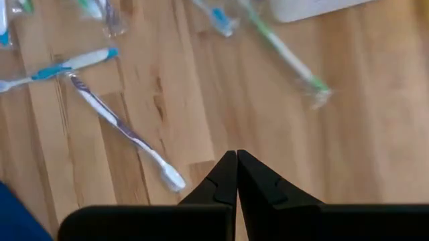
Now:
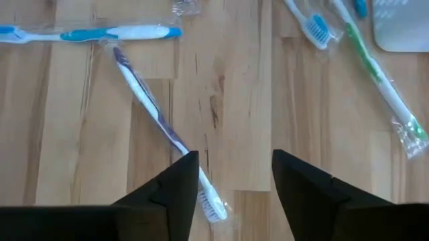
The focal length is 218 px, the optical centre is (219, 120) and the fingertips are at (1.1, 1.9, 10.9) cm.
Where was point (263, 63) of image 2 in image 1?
[187, 59]
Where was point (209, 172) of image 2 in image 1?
[166, 156]
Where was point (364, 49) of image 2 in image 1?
[261, 28]
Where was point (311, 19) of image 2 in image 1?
[213, 13]
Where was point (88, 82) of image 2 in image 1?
[62, 109]
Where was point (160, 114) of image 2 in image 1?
[119, 120]
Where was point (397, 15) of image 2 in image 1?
out of view
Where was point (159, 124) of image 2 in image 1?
[119, 128]
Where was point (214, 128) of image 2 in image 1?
[162, 121]
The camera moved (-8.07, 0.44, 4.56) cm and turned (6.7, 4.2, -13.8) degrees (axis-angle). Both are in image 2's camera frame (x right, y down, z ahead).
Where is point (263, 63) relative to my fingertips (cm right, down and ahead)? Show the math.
In image 1: (187, 59)
Lens distortion: small
Without the rotation = (187, 59) rotated by (-6.7, -4.2, 13.8) degrees = (184, 77)
Shift in x = 184 - 263 = -79 px
Pixels from centre = 184 - 219 = -35 px
Depth = (focal length * move right - pixels from centre * move ahead) / shift = (218 * (-8.07) - (-35) * 4.56) / (-79) = (-1759.26 - (-159.6)) / (-79) = -1599.66 / (-79) = 20.2 cm
Right of the camera = (x - centre x) * depth / focal length = (263 - 219) * 20.2 / 218 = 4.1 cm
Down from the camera = (y - centre y) * depth / focal length = (63 - 120) * 20.2 / 218 = -5.3 cm
From the fingertips = (right, down, depth) - fingertips = (4.1, -5.3, 20.2) - (1.1, 1.9, 10.9) = (3.0, -7.2, 9.3) cm
Would the fingertips close on that exact spot? no
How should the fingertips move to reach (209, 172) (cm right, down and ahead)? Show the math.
In image 1: (166, 156)
Lens distortion: small
Without the rotation = (166, 156) rotated by (-6.7, -4.2, 13.8) degrees = (137, 167)
Shift in x = 137 - 209 = -72 px
Pixels from centre = 137 - 219 = -82 px
Depth = (focal length * move right - pixels from centre * move ahead) / shift = (218 * (-8.07) - (-82) * 4.56) / (-72) = (-1759.26 - (-373.92)) / (-72) = -1385.34 / (-72) = 19.2 cm
Right of the camera = (x - centre x) * depth / focal length = (209 - 219) * 19.2 / 218 = -0.9 cm
Down from the camera = (y - centre y) * depth / focal length = (172 - 120) * 19.2 / 218 = 4.6 cm
From the fingertips = (right, down, depth) - fingertips = (-0.9, 4.6, 19.2) - (1.1, 1.9, 10.9) = (-2.0, 2.7, 8.3) cm
Would the fingertips close on that exact spot? no
